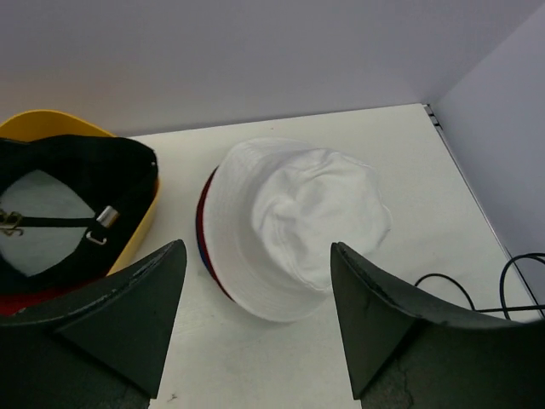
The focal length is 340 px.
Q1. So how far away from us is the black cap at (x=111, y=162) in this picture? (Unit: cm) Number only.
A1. 40.0

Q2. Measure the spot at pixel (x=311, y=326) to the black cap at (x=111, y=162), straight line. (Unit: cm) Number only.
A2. 37.7

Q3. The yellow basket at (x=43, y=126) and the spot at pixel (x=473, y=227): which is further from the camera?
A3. spot at pixel (x=473, y=227)

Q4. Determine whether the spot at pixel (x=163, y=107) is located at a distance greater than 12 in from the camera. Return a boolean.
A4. true

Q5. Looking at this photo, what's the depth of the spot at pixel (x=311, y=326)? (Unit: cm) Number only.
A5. 53.2

